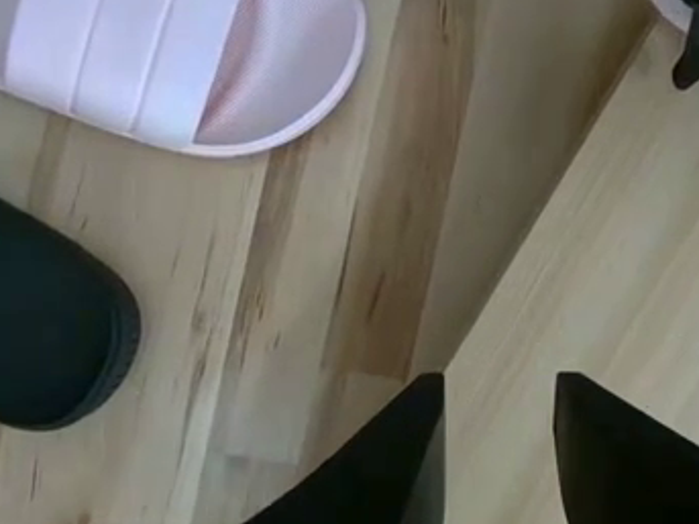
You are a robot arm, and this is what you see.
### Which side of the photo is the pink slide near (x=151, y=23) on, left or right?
Left

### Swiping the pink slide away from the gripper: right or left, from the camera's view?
Left

